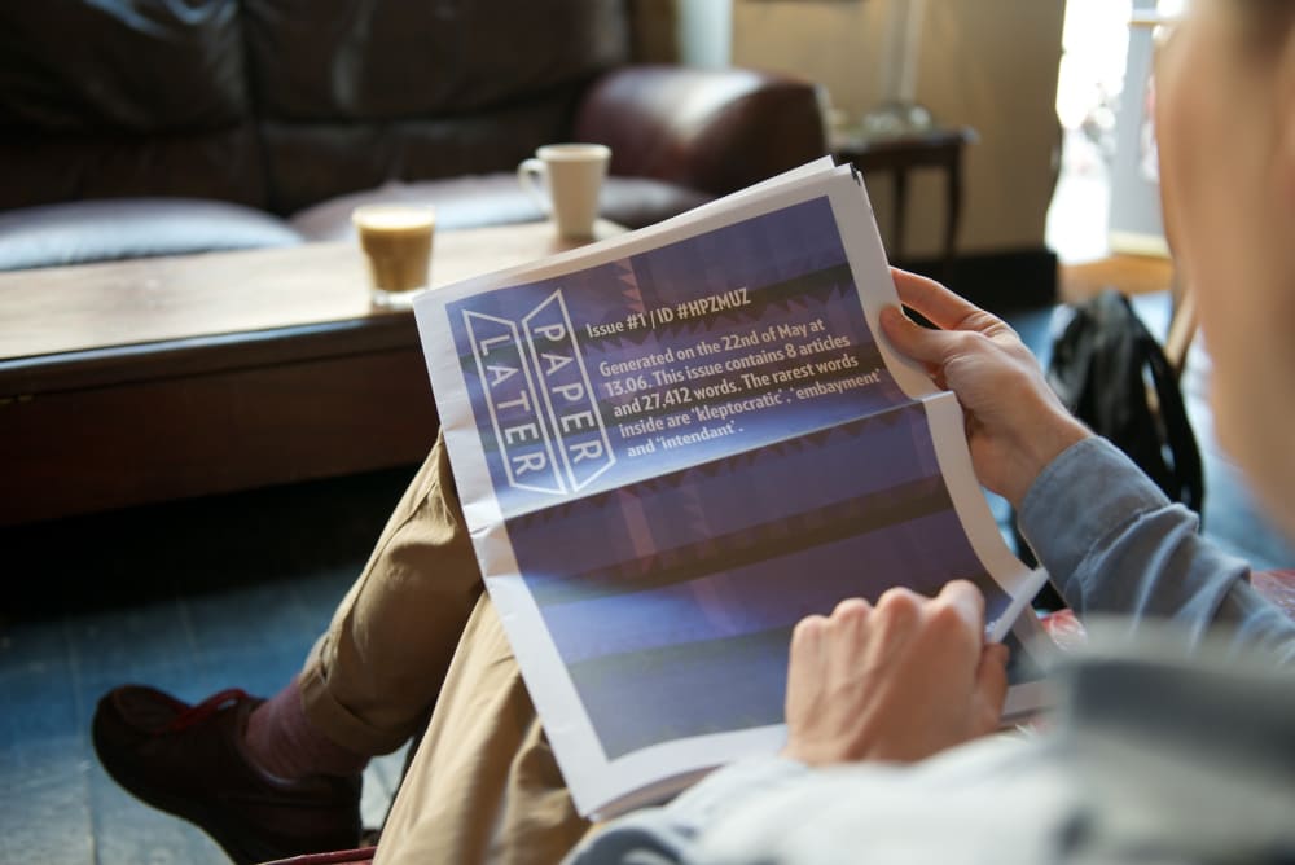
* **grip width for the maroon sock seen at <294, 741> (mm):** 103
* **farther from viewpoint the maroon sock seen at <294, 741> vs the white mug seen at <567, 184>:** white mug
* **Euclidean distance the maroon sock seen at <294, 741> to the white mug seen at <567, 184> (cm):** 100.9
